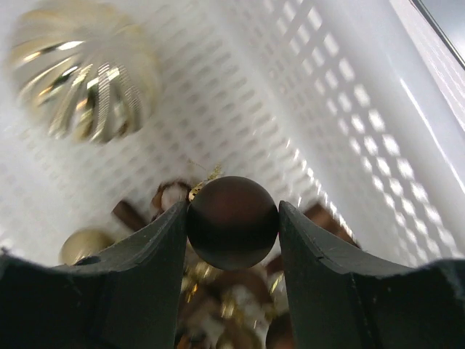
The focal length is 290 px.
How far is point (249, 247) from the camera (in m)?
0.13
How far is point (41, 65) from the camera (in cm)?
14.6
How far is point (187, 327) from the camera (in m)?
0.21
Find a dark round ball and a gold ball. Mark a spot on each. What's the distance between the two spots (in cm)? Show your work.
Dark round ball: at (233, 219), depth: about 13.1 cm
Gold ball: at (84, 243), depth: about 21.1 cm
Offset in the image plane: about 11.5 cm
Depth offset = 21.1 - 13.1 = 8.0 cm
Distance = sqrt(offset in the image plane^2 + depth offset^2) = sqrt(11.5^2 + 8.0^2) = 14.0 cm
